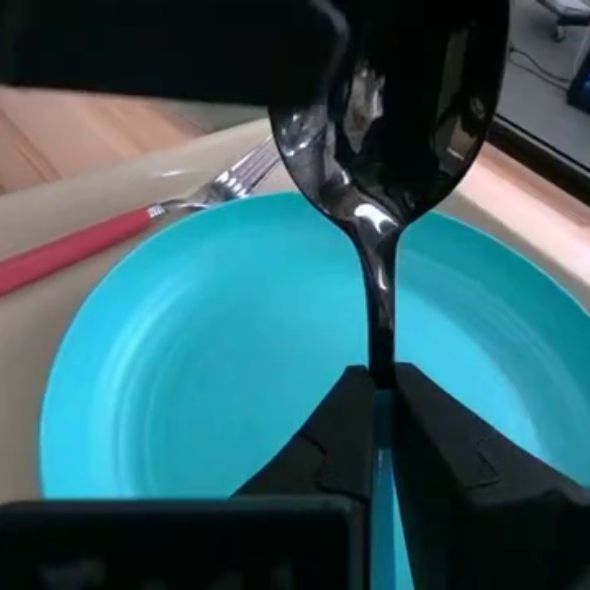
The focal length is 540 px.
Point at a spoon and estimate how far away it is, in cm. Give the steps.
Location: (379, 146)
Edge pixels: (275, 131), (447, 195)
Size in the image = √((447 − 275)² + (195 − 131)²) = 184 px
Real size ≈ 3.8 cm
Depth = focal length × real size / size in the image = 540 × 3.8 / 184 = 11.2 cm
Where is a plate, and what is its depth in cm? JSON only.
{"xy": [215, 336], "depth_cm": 24.8}
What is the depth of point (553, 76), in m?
2.867
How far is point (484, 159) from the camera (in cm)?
43.0
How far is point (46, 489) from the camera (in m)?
0.184
